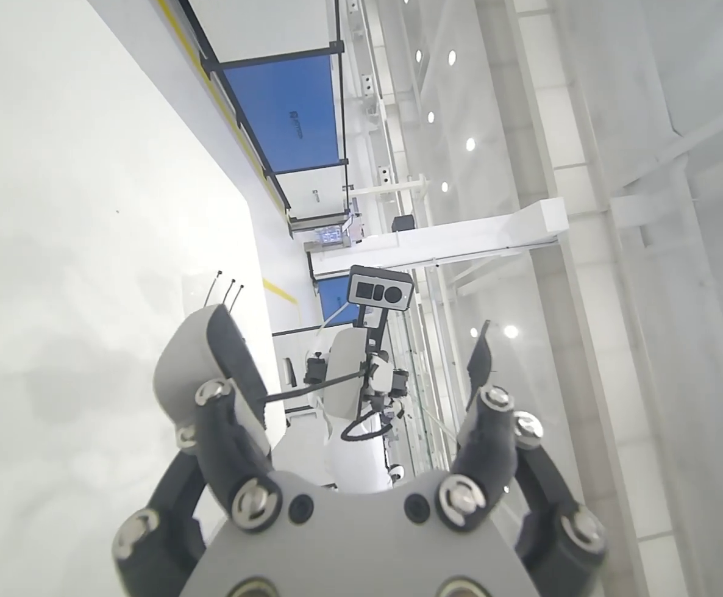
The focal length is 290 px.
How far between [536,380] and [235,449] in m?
3.872

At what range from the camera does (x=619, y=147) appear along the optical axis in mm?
2240

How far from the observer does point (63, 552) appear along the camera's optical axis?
155 mm

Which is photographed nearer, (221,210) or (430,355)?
(221,210)

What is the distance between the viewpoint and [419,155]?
16.165 feet

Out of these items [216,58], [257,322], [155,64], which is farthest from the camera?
[216,58]

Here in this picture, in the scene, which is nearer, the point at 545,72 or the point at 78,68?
the point at 78,68

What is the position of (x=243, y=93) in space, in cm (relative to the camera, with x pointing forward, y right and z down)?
(199.2, -82.9, -144.1)

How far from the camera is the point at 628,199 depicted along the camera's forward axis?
2.245 m

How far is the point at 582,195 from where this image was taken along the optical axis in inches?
97.29

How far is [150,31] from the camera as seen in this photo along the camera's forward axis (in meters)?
1.271

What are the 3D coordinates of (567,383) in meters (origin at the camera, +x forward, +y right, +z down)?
(2.883, 2.102, 0.860)

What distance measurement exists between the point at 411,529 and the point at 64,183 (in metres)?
0.331

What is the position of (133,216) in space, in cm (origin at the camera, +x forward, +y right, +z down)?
(30.2, -24.9, -9.0)

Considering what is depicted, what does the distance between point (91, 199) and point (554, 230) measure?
2938mm

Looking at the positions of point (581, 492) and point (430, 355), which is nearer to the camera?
point (581, 492)

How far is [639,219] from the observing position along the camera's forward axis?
2.194 meters

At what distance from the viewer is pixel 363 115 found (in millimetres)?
4606

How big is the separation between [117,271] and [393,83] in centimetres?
585.8

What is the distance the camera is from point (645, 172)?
2081mm

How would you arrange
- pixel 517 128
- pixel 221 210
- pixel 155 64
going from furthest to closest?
pixel 517 128 → pixel 155 64 → pixel 221 210

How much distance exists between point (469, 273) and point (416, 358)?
1882 millimetres

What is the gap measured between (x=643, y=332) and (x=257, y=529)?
318.7 centimetres
